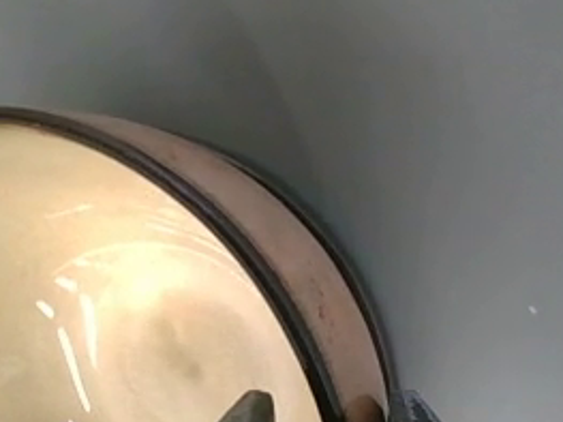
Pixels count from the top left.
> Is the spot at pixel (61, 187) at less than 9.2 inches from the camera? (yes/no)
Yes
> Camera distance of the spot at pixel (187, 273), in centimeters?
It's about 21.7 centimeters away.
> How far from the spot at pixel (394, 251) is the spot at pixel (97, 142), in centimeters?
Best guess: 10.7 centimeters.
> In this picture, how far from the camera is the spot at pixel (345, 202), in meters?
0.235 meters from the camera.
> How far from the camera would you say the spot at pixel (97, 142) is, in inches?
5.8 inches.
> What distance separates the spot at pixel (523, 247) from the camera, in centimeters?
That's 22.1 centimeters.
